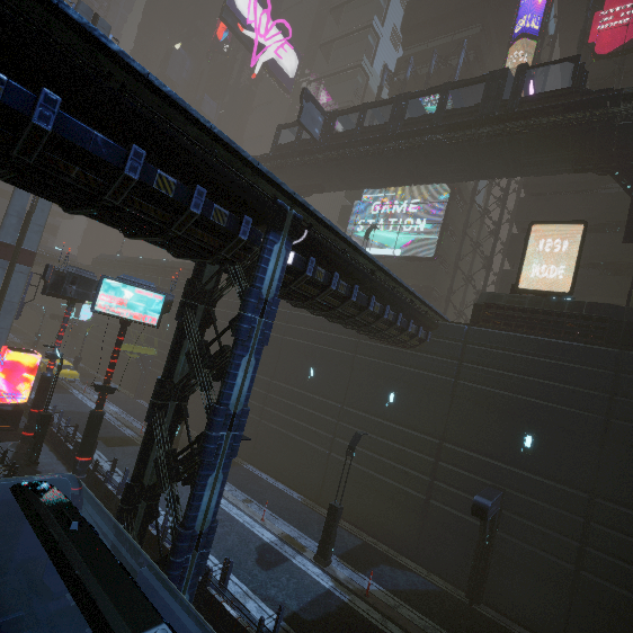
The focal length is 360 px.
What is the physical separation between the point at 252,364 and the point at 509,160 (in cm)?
2210

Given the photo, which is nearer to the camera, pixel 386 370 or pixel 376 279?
pixel 376 279

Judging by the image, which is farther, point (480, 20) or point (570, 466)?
point (480, 20)

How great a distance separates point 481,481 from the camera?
16604 mm

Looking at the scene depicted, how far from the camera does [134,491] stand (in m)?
9.81

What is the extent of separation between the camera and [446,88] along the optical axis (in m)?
23.4

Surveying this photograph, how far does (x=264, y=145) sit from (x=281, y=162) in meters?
29.8

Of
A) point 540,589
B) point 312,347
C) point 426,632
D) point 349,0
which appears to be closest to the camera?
point 426,632

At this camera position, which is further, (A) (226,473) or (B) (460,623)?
(B) (460,623)

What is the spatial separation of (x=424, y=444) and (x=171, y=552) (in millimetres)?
13492

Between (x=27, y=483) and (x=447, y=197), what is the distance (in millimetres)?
33704

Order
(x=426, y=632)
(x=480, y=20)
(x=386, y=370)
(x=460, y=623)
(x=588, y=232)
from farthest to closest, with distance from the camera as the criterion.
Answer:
(x=480, y=20) > (x=588, y=232) > (x=386, y=370) > (x=460, y=623) > (x=426, y=632)

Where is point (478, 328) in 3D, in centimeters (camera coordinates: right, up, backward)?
(810, -62, -1832)

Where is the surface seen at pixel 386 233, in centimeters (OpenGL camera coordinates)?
(670, 790, -3491)

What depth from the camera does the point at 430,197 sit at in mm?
33189

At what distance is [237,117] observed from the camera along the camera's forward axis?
67754mm

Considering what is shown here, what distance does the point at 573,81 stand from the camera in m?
19.3

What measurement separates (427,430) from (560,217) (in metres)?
19.8

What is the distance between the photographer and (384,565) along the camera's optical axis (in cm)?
1638

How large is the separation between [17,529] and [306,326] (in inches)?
740

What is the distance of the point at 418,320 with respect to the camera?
57.6ft

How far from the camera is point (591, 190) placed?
27645mm

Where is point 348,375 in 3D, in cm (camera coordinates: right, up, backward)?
(193, -364, -2202)
